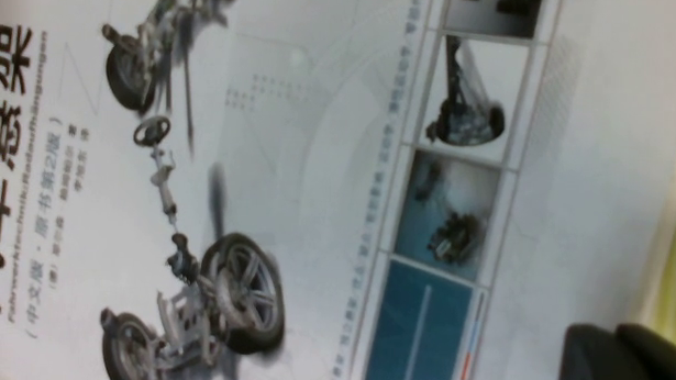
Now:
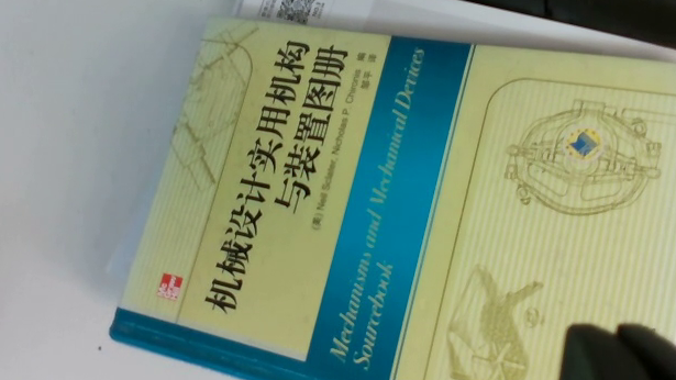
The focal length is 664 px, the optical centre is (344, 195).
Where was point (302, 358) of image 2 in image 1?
out of view
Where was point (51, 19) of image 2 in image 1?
out of view
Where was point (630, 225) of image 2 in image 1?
out of view
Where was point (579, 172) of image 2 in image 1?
out of view
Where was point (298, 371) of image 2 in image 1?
out of view
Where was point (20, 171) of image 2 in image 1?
out of view
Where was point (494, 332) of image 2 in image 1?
out of view
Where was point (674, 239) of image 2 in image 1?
out of view
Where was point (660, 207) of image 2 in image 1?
out of view
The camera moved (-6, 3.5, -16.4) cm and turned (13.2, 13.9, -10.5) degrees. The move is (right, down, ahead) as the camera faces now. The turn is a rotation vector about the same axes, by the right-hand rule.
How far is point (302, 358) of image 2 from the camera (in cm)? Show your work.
Same point in image 1: out of view, so can't triangulate
Estimated depth ≈ 32.5 cm
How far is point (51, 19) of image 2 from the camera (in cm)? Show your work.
Same point in image 1: out of view, so can't triangulate
Estimated depth ≈ 50.7 cm
